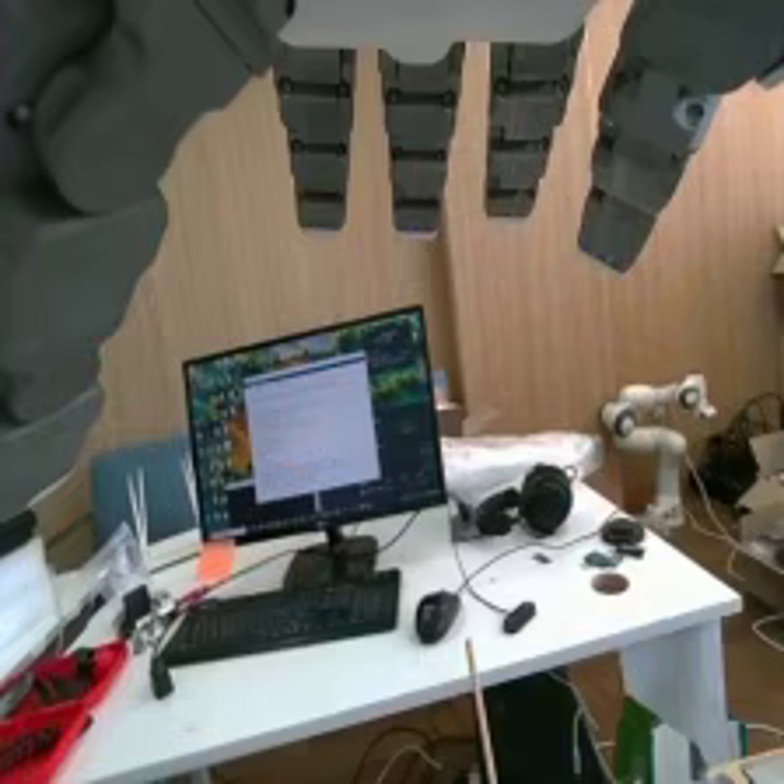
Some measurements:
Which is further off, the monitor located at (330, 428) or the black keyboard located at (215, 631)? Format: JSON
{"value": "monitor"}
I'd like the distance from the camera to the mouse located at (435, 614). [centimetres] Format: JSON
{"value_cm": 78.0}
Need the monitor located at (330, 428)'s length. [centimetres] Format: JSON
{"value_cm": 54.3}
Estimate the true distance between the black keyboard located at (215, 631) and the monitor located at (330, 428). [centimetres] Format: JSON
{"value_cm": 37.2}
